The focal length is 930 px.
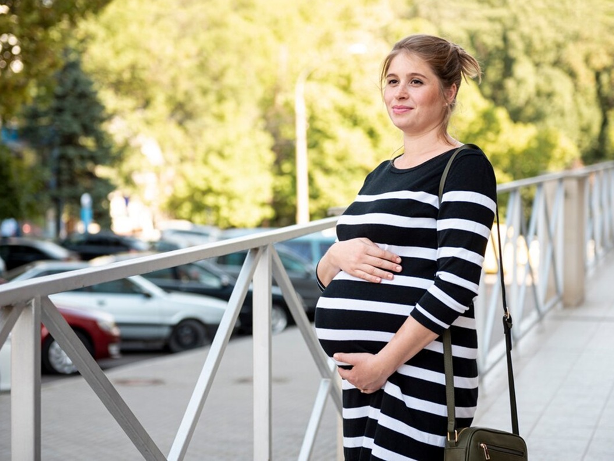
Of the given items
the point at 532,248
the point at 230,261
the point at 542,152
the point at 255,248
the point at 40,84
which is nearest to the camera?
the point at 255,248

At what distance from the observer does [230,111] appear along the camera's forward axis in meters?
43.9

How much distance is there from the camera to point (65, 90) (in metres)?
34.3

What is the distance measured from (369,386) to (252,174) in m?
40.9

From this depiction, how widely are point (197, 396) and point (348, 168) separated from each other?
37.5 meters

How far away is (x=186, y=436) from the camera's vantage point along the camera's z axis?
2.59 meters

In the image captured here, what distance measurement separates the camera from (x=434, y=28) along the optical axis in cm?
4500

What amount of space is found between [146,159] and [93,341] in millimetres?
34277

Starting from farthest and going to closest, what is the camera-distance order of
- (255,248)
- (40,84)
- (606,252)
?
(40,84)
(606,252)
(255,248)

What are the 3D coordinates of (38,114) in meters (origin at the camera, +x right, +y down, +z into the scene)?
(-10.10, -4.38, 35.02)

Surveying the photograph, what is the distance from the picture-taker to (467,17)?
157 feet

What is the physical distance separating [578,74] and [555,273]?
42694 millimetres

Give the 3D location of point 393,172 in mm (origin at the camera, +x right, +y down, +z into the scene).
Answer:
(218, -146, 2351)

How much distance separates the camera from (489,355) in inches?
245

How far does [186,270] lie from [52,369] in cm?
542

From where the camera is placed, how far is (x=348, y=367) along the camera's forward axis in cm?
235

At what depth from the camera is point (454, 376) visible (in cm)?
224

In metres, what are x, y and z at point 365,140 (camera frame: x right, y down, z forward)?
(2.45, -3.78, 39.07)

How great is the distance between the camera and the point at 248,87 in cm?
4664

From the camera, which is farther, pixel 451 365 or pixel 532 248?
pixel 532 248

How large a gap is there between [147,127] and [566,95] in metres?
21.0

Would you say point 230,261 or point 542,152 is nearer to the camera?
point 230,261
